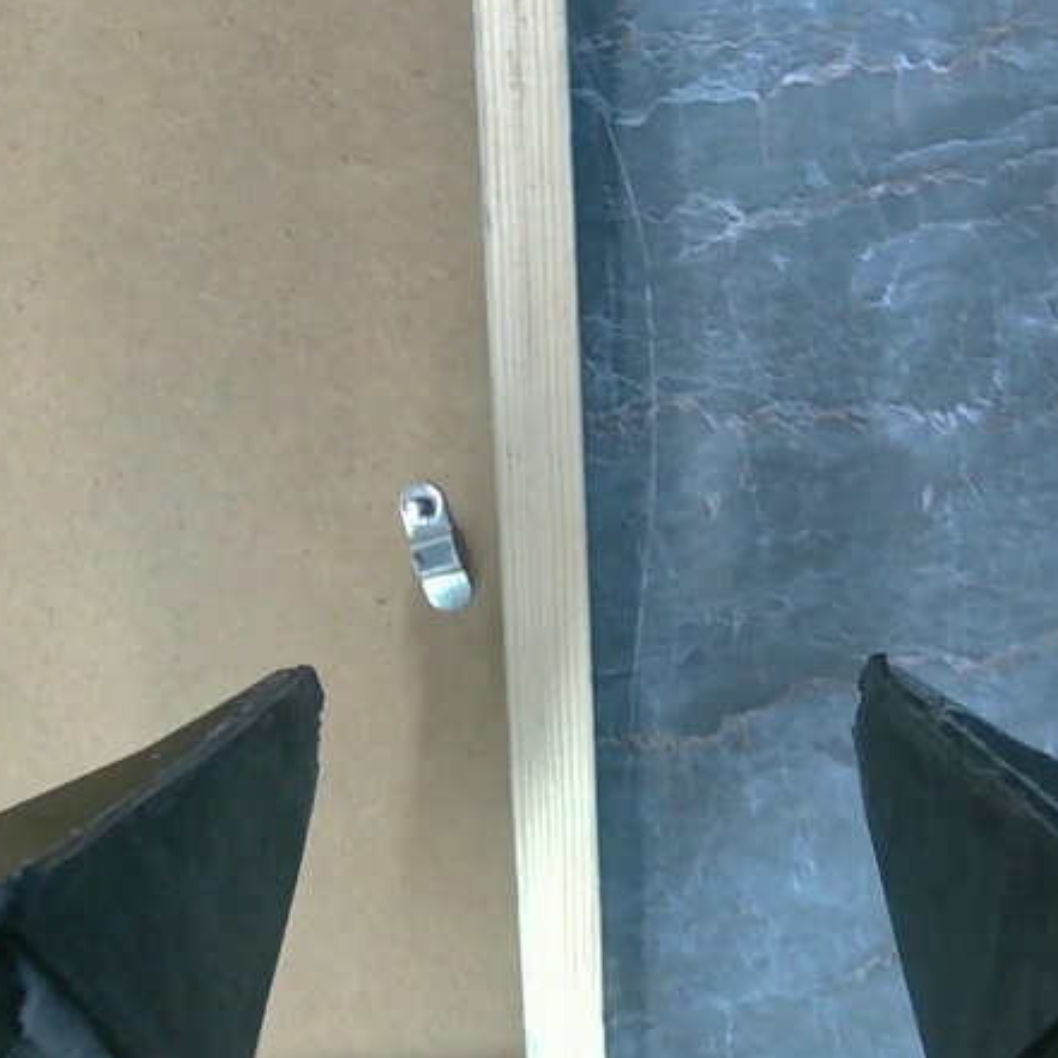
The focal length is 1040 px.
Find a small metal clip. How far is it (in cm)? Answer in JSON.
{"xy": [421, 507], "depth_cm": 18.7}
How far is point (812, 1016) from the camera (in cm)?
20.8
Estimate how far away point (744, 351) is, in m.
0.185
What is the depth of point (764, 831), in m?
0.201
